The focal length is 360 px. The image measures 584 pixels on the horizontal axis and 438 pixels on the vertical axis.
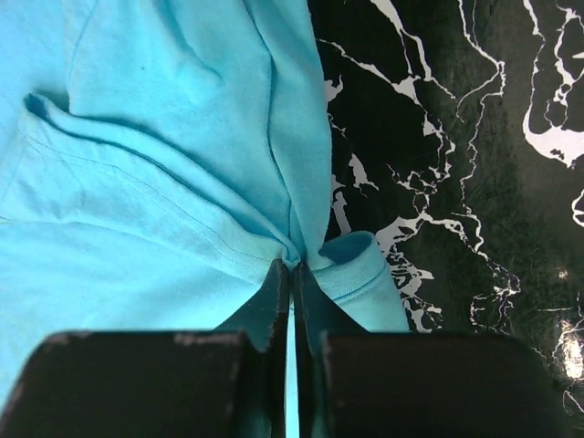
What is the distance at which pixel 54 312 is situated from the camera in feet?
0.832

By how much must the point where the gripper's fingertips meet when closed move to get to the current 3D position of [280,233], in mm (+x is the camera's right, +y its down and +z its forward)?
(-5, -15, 14)

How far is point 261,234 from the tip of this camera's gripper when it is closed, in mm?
28

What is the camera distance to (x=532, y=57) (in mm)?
137

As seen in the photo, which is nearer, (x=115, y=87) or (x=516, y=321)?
(x=115, y=87)

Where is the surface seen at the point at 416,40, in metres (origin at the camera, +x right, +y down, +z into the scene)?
(0.048, -0.072, 0.140)

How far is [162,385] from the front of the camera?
3.1cm

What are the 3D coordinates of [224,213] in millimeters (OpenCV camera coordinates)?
(-34, -4, 168)

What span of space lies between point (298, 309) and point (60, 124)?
15.8 centimetres

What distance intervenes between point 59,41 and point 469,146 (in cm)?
19.2

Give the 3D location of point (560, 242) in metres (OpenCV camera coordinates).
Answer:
(0.130, 0.009, 0.173)

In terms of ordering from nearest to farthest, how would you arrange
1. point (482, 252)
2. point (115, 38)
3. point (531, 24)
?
point (531, 24), point (115, 38), point (482, 252)

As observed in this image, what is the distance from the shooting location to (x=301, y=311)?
0.092 metres

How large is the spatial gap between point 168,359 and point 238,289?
0.162 m

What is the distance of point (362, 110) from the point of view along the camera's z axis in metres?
0.157

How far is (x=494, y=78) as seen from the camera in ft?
0.467

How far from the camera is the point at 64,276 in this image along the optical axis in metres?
0.229

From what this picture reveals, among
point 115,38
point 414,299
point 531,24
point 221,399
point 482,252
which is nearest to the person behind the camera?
point 221,399

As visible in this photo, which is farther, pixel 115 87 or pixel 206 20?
pixel 115 87

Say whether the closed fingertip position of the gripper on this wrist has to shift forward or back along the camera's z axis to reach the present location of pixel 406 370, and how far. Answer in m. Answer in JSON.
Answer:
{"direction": "back", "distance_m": 0.117}

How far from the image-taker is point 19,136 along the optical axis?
0.181 meters

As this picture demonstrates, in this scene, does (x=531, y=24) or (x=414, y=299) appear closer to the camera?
(x=531, y=24)

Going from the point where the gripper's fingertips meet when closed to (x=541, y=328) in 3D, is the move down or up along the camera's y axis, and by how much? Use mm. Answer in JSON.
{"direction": "down", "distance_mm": 41}

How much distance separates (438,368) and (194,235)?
160mm

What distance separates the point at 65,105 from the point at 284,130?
4.47 inches

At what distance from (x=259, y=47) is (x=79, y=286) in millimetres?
190

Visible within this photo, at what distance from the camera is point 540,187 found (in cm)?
16.1
